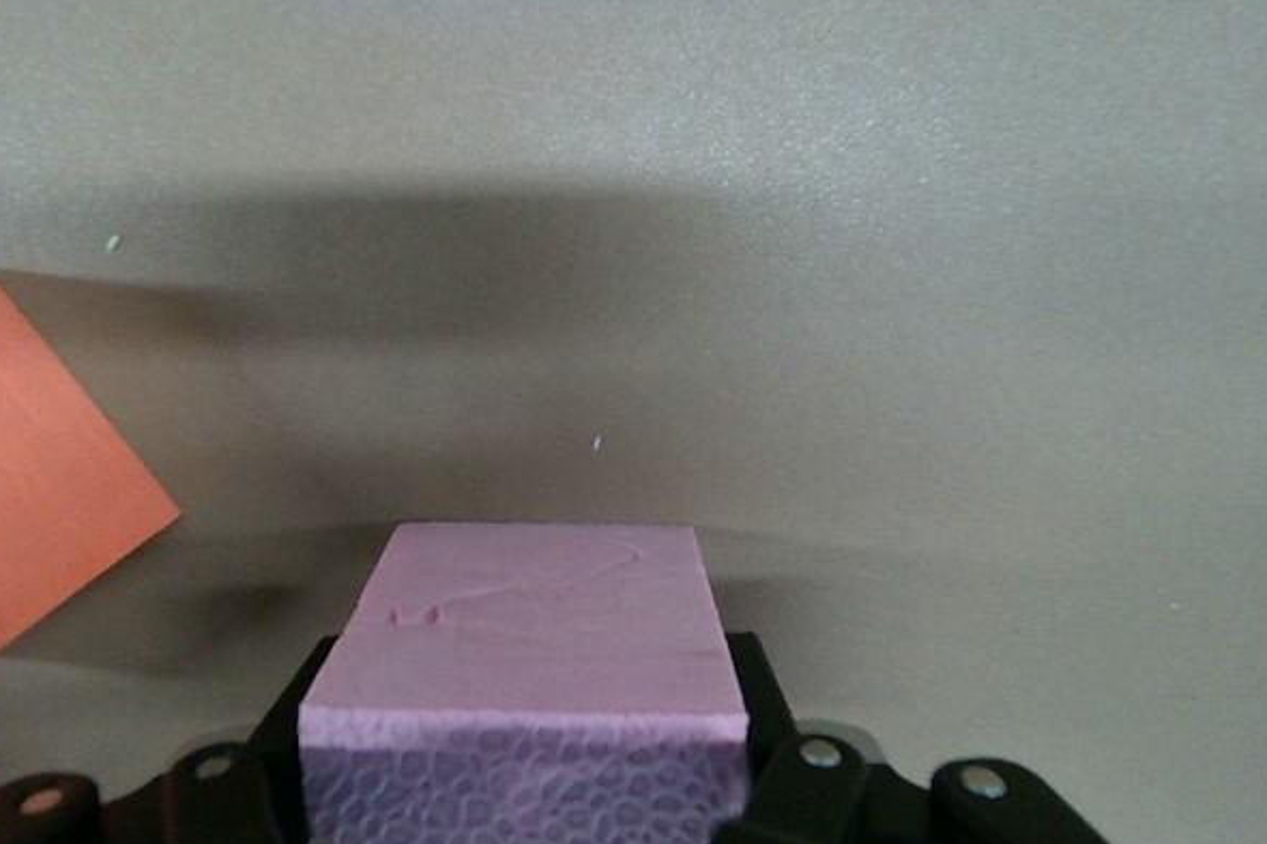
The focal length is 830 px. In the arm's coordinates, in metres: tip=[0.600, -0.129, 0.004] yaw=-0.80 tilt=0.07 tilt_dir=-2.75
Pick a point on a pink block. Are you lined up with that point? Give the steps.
Pink block: pixel (520, 705)
Going straight down, the gripper lands at: (544, 634)
Error right in the picture ≈ 0.002 m
Error up in the picture ≈ 0.023 m (as if seen from straight overhead; perspective puts the point's pixel below the landing spot)
Picture right, in the arm's axes = (cos(yaw), sin(yaw)) = (cos(-0.80), sin(-0.80)) = (0.697, -0.717)
Picture up, in the arm's axes = (-sin(yaw), cos(yaw)) = (0.717, 0.697)
Move = error right * picture right + error up * picture up = 0.002 * (0.697, -0.717) + 0.023 * (0.717, 0.697) = (0.018, 0.015) m
New position = tip + move = (0.600, -0.129) + (0.018, 0.015) = (0.618, -0.114) m
Distance to move = sqrt(0.018^2 + 0.015^2) = 0.023 m
Lined up (within 0.02 m)? 0.023 >= 0.02, so no
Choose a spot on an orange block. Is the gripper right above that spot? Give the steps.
Orange block: pixel (28, 495)
Going straight down, the gripper lands at: (544, 634)
Error right in the picture ≈ -0.085 m
Error up in the picture ≈ 0.041 m
Picture right, in the arm's axes = (cos(yaw), sin(yaw)) = (cos(-0.80), sin(-0.80)) = (0.697, -0.717)
Picture up, in the arm's axes = (-sin(yaw), cos(yaw)) = (0.717, 0.697)
Move = error right * picture right + error up * picture up = -0.085 * (0.697, -0.717) + 0.041 * (0.717, 0.697) = (-0.030, 0.090) m
New position = tip + move = (0.600, -0.129) + (-0.030, 0.090) = (0.570, -0.039) m
Distance to move = sqrt((-0.030)^2 + 0.090^2) = 0.095 m
Lined up (within 0.02 m)? 0.095 >= 0.02, so no
